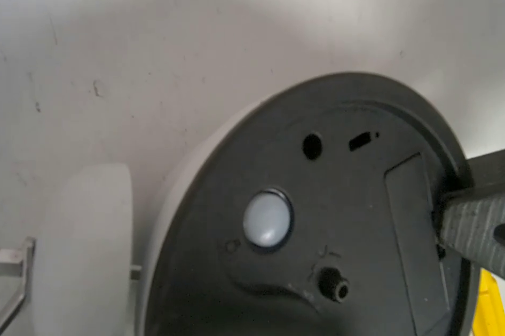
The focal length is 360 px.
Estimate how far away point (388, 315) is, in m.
0.115
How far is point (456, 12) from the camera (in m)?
0.200
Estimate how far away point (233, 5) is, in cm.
13.6
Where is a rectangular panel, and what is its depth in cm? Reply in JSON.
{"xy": [415, 244], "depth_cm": 11.9}
